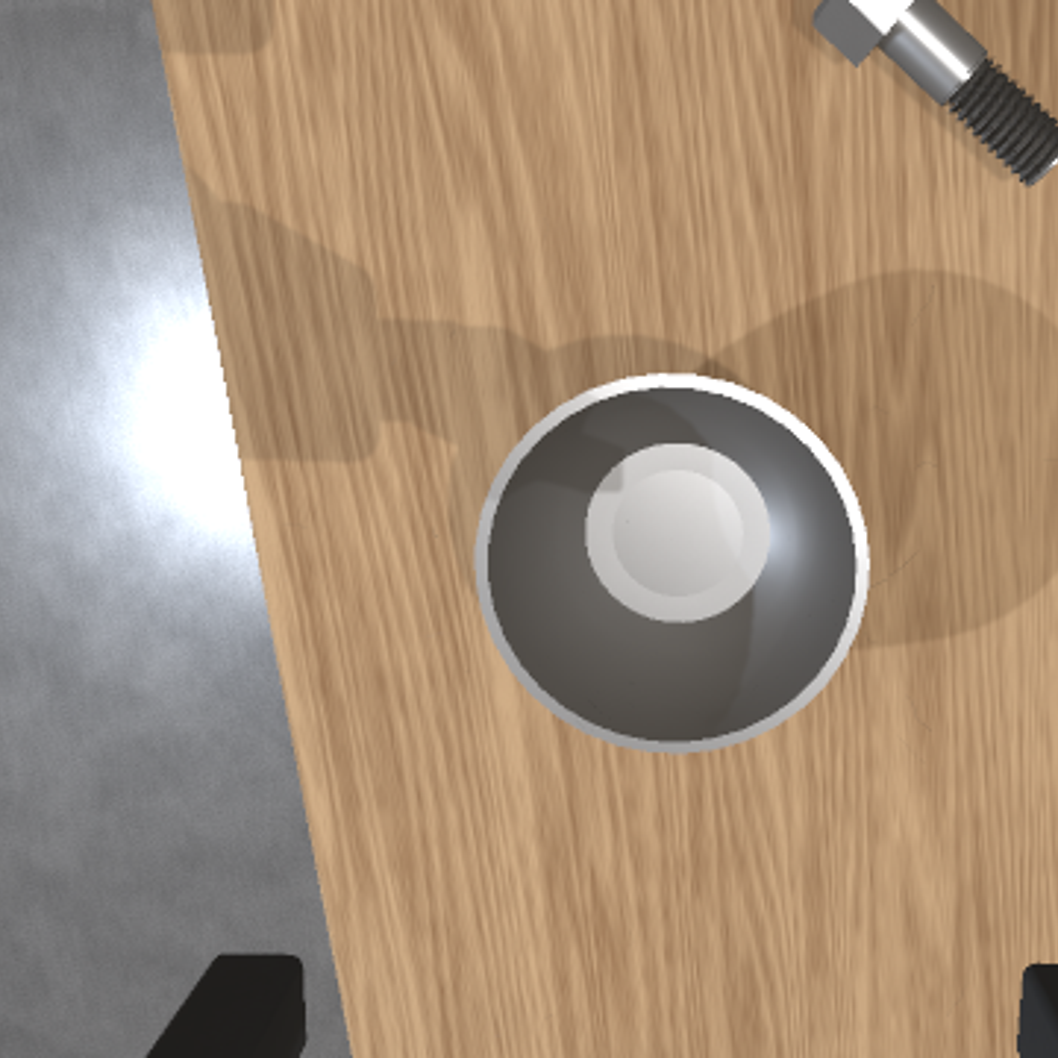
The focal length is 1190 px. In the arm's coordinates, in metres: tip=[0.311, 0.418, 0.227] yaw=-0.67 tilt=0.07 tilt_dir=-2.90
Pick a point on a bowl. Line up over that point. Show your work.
Bowl: pixel (671, 562)
Spot straight below the gripper: (703, 547)
Error right in the picture ~ -0.008 m
Error up in the picture ~ -0.005 m
Picture right, in the arm's axes = (cos(yaw), sin(yaw)) = (cos(-0.67), sin(-0.67)) = (0.784, -0.621)
Picture up, in the arm's axes = (-sin(yaw), cos(yaw)) = (0.621, 0.784)
Move = error right * picture right + error up * picture up = -0.008 * (0.784, -0.621) + (-0.005) * (0.621, 0.784) = (-0.009, 0.001) m
Target = tip + move = (0.311, 0.418) + (-0.009, 0.001) = (0.302, 0.419) m
Distance to move = sqrt((-0.009)**2 + 0.001**2) = 0.009 m
Lined up to begin with (within 0.02 m)? 0.009 < 0.02, so yes
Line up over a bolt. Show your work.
Bolt: pixel (950, 74)
Spot straight below the gripper: (703, 547)
Error right in the picture ~ 0.054 m
Error up in the picture ~ 0.117 m
Picture right, in the arm's axes = (cos(yaw), sin(yaw)) = (cos(-0.67), sin(-0.67)) = (0.784, -0.621)
Picture up, in the arm's axes = (-sin(yaw), cos(yaw)) = (0.621, 0.784)
Move = error right * picture right + error up * picture up = 0.054 * (0.784, -0.621) + 0.117 * (0.621, 0.784) = (0.115, 0.058) m
Target = tip + move = (0.311, 0.418) + (0.115, 0.058) = (0.426, 0.476) m
Distance to move = sqrt(0.115**2 + 0.058**2) = 0.129 m
Lined up to begin with (within 0.02 m)? 0.129 >= 0.02, so no
